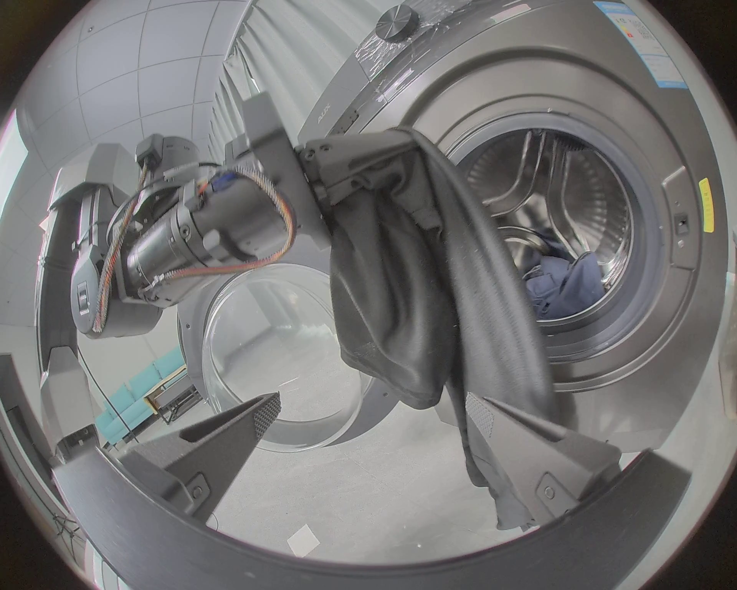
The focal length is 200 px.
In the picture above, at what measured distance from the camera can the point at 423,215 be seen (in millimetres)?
121

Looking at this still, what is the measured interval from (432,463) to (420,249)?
55.5 centimetres

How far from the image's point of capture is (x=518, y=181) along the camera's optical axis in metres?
0.35

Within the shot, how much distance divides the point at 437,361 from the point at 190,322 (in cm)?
37.9

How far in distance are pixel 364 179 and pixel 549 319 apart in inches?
14.90

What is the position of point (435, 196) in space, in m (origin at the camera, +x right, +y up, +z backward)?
(0.043, 0.063, -0.117)

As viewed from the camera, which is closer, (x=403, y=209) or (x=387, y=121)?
(x=403, y=209)

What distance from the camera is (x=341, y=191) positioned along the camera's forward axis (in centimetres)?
11.5

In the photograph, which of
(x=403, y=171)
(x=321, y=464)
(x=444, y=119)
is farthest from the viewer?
(x=321, y=464)

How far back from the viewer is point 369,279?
0.14 m

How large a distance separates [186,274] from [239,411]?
75 millimetres

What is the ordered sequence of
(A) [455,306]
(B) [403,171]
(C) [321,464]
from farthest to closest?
(C) [321,464] > (A) [455,306] > (B) [403,171]

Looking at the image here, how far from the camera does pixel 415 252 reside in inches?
5.28

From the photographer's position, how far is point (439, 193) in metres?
0.11

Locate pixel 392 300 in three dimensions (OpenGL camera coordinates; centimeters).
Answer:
(1.6, -0.4, -13.9)

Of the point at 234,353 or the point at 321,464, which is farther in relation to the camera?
the point at 321,464

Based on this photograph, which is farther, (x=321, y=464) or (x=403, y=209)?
(x=321, y=464)

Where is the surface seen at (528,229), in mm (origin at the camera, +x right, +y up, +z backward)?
(382, 157, -387)

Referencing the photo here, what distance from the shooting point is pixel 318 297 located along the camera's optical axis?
30.1cm

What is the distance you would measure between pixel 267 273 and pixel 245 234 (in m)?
0.21

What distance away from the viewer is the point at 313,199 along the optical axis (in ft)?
0.32

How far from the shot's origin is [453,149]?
0.19 meters
